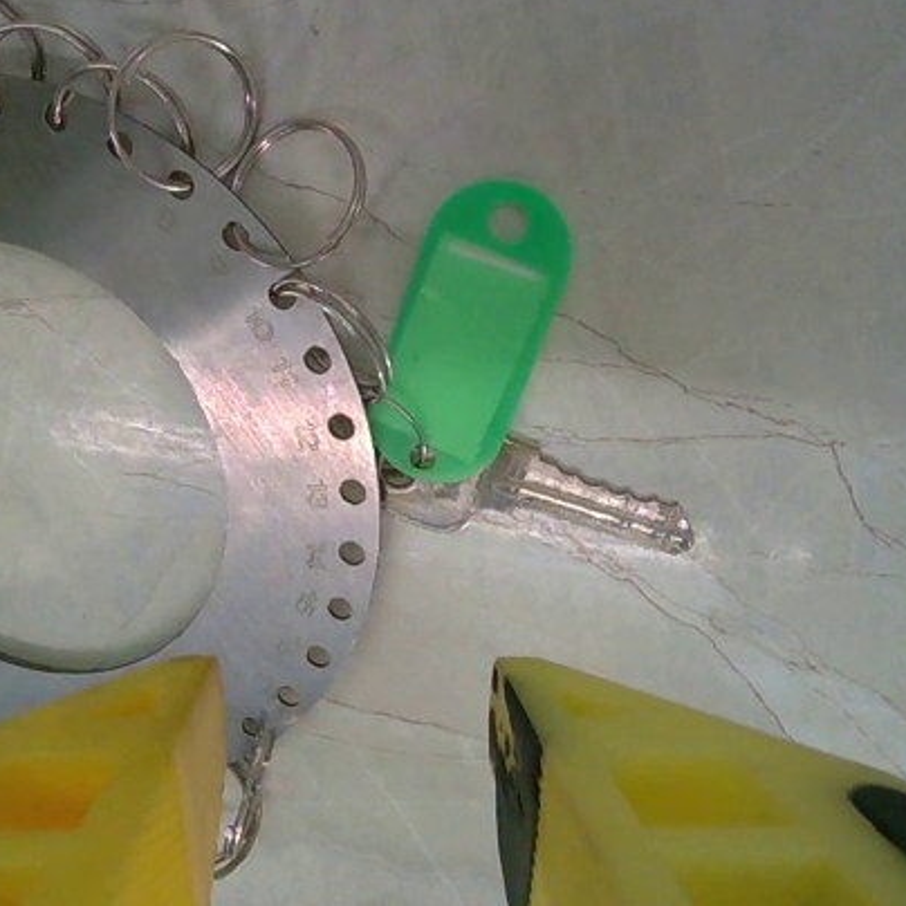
The vertical direction in the picture that takes the key to the green tag is up.
On the horizontal axis of the image, the gripper is positioned relative to the key on the left.
Horizontal direction the green tag must be moved in the image to align with the gripper: left.
